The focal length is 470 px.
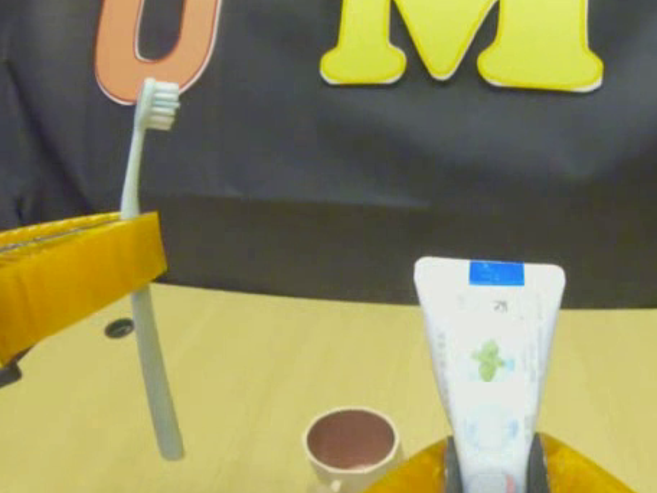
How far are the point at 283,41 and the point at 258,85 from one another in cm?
6.8

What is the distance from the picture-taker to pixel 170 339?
0.586 metres

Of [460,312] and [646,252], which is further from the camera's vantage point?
[646,252]

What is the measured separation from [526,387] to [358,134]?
1.482 ft

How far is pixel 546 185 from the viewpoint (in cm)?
46.5

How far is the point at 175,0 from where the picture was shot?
55.3cm

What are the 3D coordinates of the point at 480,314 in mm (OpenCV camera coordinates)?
(44, 23, 130)

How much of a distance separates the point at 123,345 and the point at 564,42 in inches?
26.63

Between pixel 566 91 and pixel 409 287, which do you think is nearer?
pixel 566 91

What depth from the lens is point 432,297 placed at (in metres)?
0.138

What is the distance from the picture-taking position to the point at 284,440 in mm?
423

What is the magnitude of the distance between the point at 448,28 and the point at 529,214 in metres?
0.261

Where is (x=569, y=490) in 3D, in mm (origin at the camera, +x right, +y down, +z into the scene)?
(54, 71, 89)

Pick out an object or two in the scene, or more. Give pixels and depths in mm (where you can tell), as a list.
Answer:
- beige cup (349,444)
- toothbrush (160,376)
- toothpaste tube (489,362): 124 mm

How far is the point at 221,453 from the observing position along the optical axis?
40.9 cm

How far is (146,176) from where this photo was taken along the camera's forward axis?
64.6cm

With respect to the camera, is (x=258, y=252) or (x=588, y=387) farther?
(x=258, y=252)

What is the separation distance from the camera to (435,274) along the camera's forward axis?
0.141 metres
